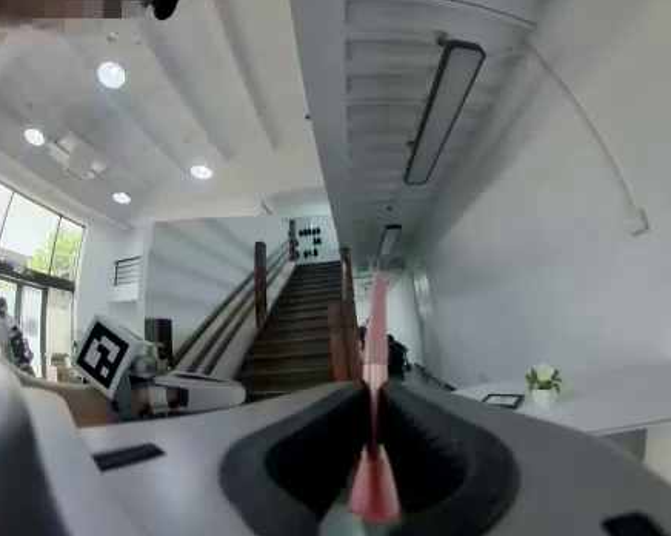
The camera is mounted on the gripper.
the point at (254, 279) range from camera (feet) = 11
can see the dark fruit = no
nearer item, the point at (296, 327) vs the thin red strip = thin red strip
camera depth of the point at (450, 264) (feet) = 9
